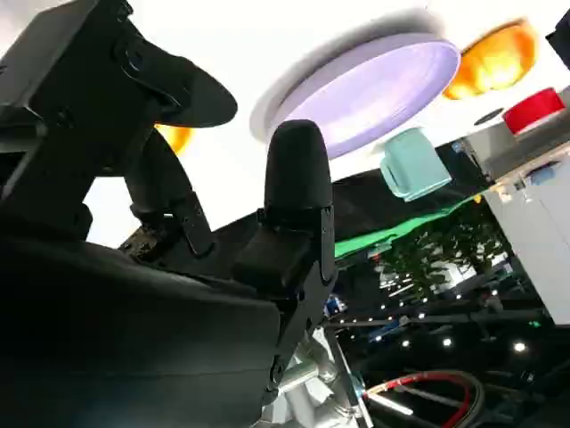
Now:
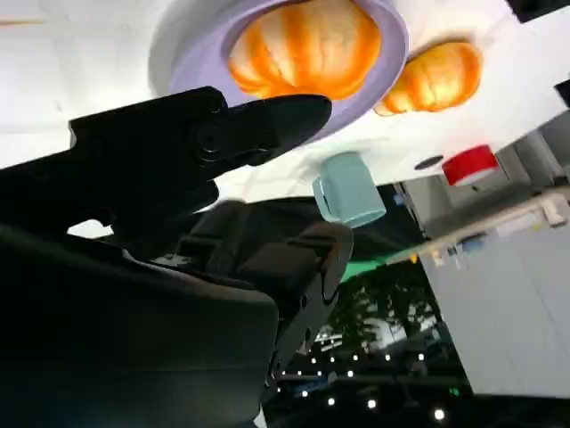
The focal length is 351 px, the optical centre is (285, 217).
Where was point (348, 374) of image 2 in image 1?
[420, 317]
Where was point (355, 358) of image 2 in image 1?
[425, 300]
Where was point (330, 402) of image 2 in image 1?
[405, 344]
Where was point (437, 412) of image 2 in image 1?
[517, 345]
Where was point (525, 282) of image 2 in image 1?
out of view
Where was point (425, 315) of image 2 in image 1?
[494, 251]
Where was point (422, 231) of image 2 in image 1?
[485, 175]
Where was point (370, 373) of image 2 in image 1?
[442, 313]
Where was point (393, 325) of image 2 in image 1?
[461, 265]
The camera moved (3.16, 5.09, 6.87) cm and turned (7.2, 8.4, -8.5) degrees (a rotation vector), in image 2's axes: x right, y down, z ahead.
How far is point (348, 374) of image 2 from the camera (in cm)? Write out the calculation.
Match in image 1: (420, 317)
Lens distortion: small
Corrected for the turn = (420, 317) rotated by (-7.2, -8.4, 8.5) degrees = (349, 377)
Parallax in y = 377 - 374 = 3 px, too small to triangulate
Estimated depth ~ 481.1 cm
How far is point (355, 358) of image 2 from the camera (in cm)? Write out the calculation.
Match in image 1: (425, 300)
Lens distortion: small
Corrected for the turn = (425, 300) rotated by (-7.2, -8.4, 8.5) degrees = (356, 360)
Parallax in y = 360 - 358 = 2 px, too small to triangulate
Estimated depth ~ 480.9 cm
